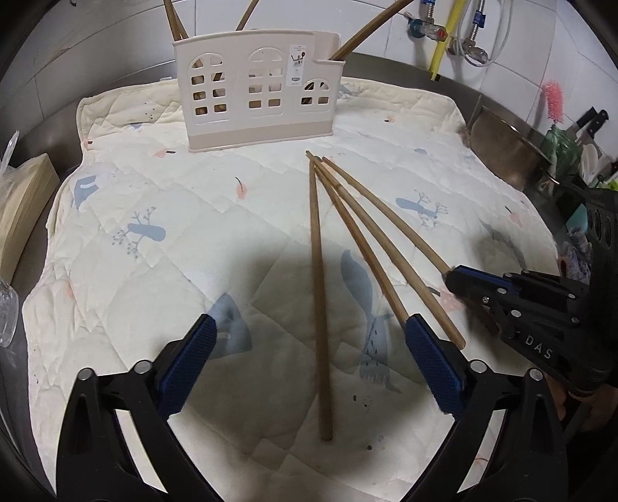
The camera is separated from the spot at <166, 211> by 185mm.
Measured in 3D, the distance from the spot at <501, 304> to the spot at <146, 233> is 271mm.
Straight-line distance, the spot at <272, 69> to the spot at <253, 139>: 90mm.
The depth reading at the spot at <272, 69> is 195mm.
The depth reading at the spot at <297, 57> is 190mm.
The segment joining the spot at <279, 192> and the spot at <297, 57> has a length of 153mm.
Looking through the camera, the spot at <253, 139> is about 259mm away.
